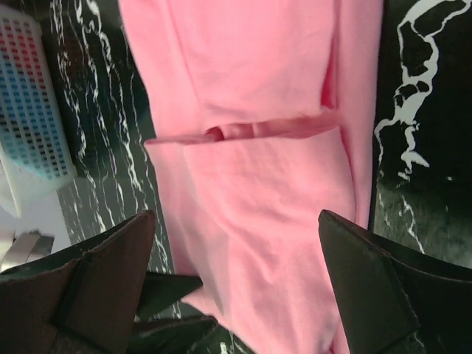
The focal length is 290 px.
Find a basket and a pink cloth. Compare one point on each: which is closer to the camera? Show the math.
Basket: at (37, 167), depth ≈ 46.2 cm
Pink cloth: at (251, 154), depth ≈ 20.9 cm
Comparison: 20.9 < 46.2
Answer: pink cloth
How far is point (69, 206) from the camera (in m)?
0.615
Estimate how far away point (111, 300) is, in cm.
10.0
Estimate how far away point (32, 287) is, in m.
0.062
